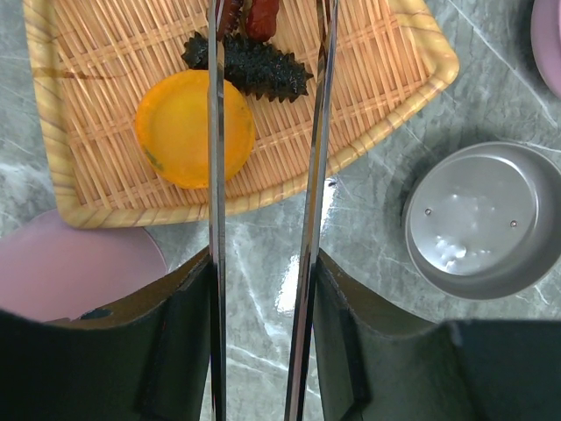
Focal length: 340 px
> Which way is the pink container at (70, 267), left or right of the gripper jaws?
left
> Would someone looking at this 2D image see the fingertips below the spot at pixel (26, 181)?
yes
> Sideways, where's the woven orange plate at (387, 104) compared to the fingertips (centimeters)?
right: 6.8 centimeters
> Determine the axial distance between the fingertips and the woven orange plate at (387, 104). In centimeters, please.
9.8 centimeters
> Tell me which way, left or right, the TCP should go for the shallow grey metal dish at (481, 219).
right
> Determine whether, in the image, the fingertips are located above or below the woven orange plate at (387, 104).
below
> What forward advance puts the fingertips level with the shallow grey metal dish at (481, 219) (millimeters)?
78 millimeters
